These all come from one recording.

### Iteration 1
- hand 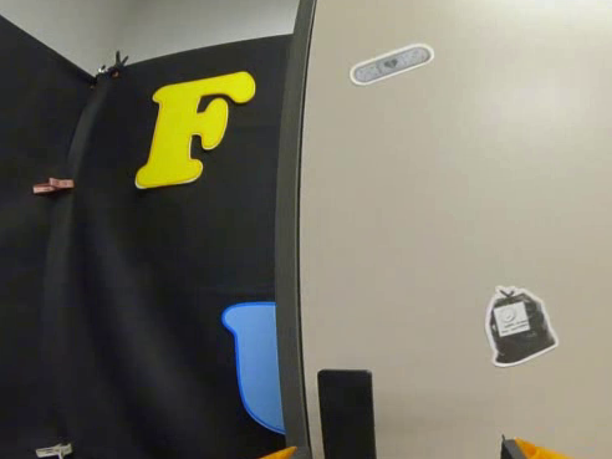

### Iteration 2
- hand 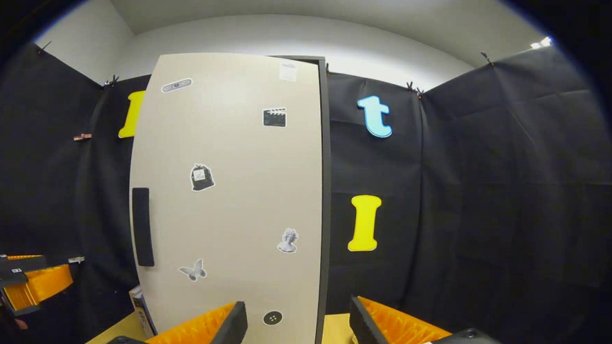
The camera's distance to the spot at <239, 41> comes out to one hundred nine centimetres.
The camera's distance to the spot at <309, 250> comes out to thirty-five centimetres.
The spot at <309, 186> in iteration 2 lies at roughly thirty-seven centimetres from the camera.
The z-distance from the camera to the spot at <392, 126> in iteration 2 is one hundred centimetres.
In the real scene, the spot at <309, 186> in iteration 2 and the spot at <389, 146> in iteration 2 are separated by seventy-four centimetres, point to point.
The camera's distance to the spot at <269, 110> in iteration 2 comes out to thirty-six centimetres.
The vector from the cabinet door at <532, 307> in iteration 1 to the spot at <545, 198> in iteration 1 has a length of seven centimetres.
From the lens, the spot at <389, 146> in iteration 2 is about ninety-eight centimetres away.
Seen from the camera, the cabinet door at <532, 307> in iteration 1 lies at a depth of nineteen centimetres.
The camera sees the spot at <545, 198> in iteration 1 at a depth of twenty centimetres.
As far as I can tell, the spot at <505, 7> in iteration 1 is twenty-four centimetres from the camera.
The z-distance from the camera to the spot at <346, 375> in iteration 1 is twenty-one centimetres.
